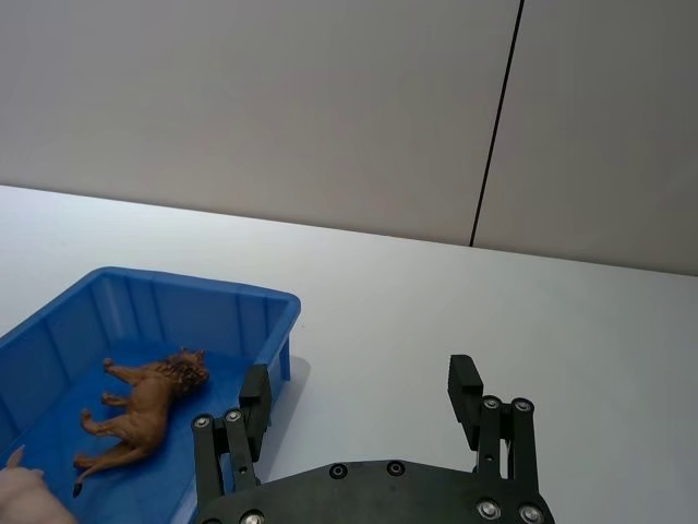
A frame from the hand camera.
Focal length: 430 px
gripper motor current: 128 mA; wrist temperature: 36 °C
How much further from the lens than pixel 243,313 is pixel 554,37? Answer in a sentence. With pixel 243,313 set to zero depth, pixel 554,37 sits at 106 millimetres.
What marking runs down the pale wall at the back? A thin dark line runs down the wall at a slight slant.
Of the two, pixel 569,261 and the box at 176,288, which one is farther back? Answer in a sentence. Of pixel 569,261 and the box at 176,288, the one sitting further away is pixel 569,261.
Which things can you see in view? I can see a blue bin, a brown toy lion, part of a pale pink toy animal, a black gripper, a white surface and a pale wall.
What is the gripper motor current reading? The gripper motor current is 128 mA.
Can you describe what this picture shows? A black gripper is held over a white surface beside a blue plastic bin with toy animals in it, with a pale wall behind.
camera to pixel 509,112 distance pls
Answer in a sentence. The depth at pixel 509,112 is 499 millimetres.
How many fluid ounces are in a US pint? There are 16 US fluid ounces in a US pint.
